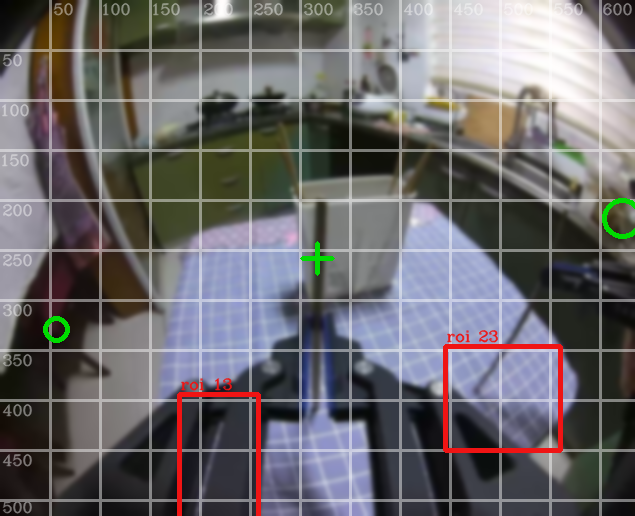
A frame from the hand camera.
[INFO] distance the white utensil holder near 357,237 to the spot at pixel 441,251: 0.246 metres.
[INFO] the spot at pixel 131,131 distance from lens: 1.222 metres.
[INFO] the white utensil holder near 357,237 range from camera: 0.289 metres.
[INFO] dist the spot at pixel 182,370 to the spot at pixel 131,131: 1.866 metres.
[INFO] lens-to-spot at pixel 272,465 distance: 0.181 metres.
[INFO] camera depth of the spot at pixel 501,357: 0.250 metres.
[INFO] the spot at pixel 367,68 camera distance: 1.493 metres.
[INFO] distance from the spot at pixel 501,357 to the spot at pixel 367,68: 2.098 metres.
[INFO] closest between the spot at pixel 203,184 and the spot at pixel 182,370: The spot at pixel 182,370.
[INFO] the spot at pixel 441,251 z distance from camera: 0.437 metres.
